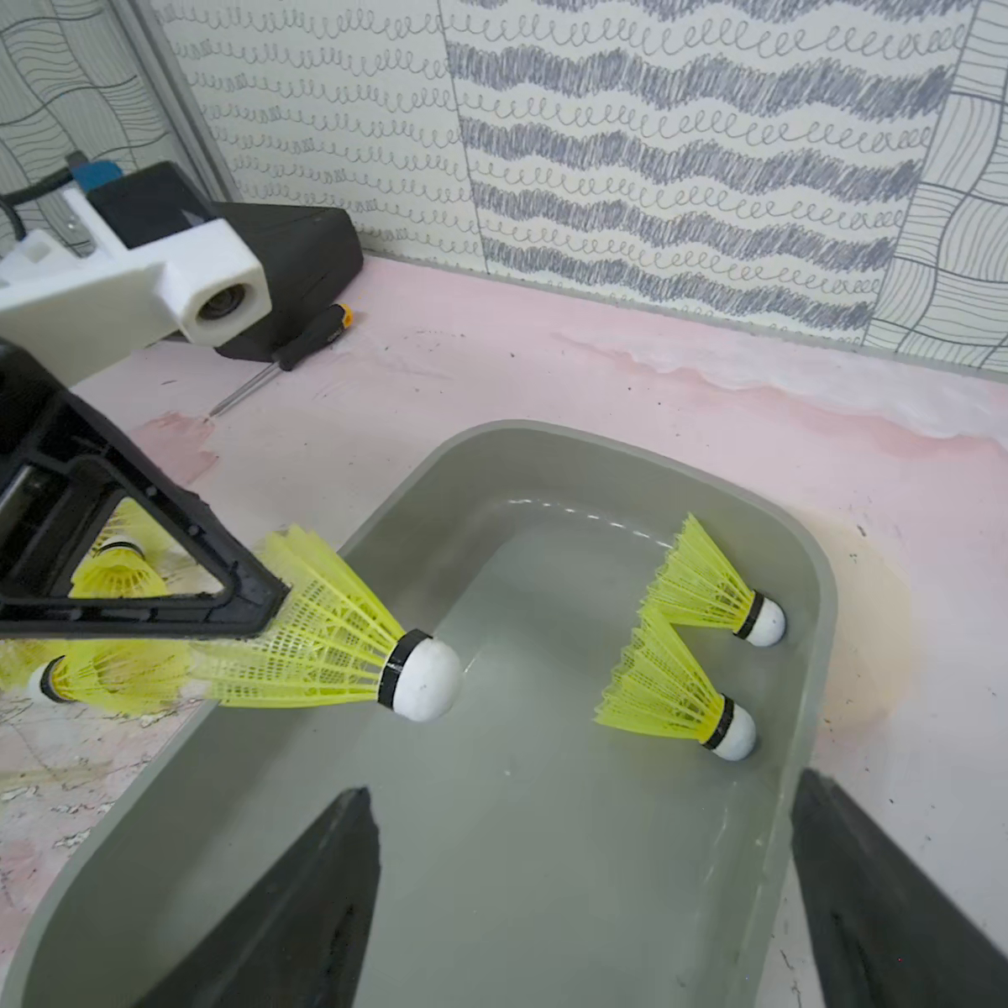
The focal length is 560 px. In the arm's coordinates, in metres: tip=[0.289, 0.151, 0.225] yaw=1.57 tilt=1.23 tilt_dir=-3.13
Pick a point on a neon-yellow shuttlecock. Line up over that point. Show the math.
Neon-yellow shuttlecock: pixel (664, 698)
Where the gripper would land: (604, 976)
Error right in the image ≈ 0.032 m
Error up in the image ≈ 0.095 m
Image right, in the arm's axes = (cos(yaw), sin(yaw)) = (cos(1.57), sin(1.57)) = (0.001, 1.000)
Image up, in the arm's axes = (-sin(yaw), cos(yaw)) = (-1.000, 0.001)
Move = error right × image right + error up × image up = 0.032 × (0.001, 1.000) + 0.095 × (-1.000, 0.001) = (-0.095, 0.032) m
Target = tip + move = (0.289, 0.151) + (-0.095, 0.032) = (0.194, 0.183) m
Length of the move = √((-0.095)² + 0.032²) = 0.100 m
Lined up to begin with (within 0.02 m)? 0.100 ≥ 0.02, so no
